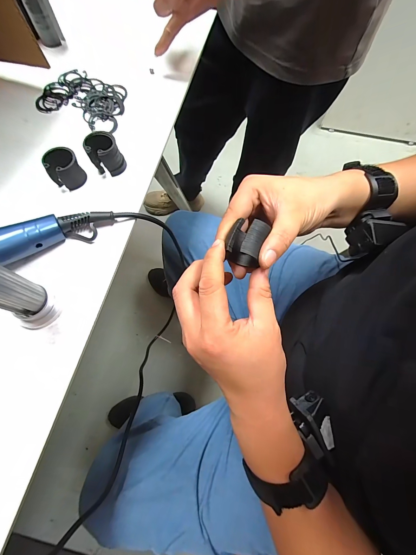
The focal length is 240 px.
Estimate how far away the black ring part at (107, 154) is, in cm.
29.6
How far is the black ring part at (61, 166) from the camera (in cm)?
28.8
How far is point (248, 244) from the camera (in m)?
0.206
